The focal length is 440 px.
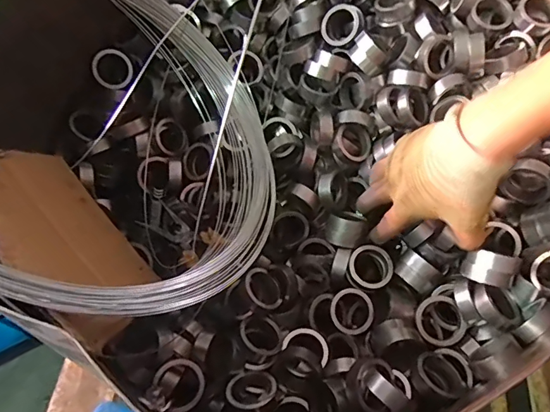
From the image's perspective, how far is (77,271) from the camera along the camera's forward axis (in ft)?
1.191

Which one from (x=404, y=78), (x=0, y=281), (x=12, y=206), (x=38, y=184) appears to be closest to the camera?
(x=0, y=281)

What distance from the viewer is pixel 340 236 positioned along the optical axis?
0.455 m

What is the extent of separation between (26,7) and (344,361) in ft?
1.478

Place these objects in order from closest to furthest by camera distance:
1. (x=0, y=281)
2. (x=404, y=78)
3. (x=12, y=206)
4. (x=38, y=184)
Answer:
(x=0, y=281)
(x=12, y=206)
(x=38, y=184)
(x=404, y=78)

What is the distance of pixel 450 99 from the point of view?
459 millimetres

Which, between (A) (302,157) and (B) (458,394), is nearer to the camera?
(B) (458,394)

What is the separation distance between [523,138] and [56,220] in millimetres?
374

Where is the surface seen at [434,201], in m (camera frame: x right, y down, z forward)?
(0.130, -0.004, 0.351)

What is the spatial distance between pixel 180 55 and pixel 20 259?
302 millimetres

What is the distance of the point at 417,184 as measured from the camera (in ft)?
1.184

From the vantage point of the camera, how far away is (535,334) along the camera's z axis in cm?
35.6

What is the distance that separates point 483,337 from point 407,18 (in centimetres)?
34.4

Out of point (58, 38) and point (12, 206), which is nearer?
point (12, 206)

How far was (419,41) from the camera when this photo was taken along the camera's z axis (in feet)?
1.545

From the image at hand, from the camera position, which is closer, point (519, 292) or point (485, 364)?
point (485, 364)

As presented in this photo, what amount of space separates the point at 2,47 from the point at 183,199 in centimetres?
22.5

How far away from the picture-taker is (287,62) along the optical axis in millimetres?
515

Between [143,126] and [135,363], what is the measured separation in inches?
10.39

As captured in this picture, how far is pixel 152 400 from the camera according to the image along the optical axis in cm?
34.8

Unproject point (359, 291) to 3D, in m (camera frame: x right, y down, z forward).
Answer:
(0.086, 0.087, 0.439)

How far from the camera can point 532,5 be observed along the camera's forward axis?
0.455 meters

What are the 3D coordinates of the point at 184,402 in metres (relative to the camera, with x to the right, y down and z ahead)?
(-0.083, 0.182, 0.406)
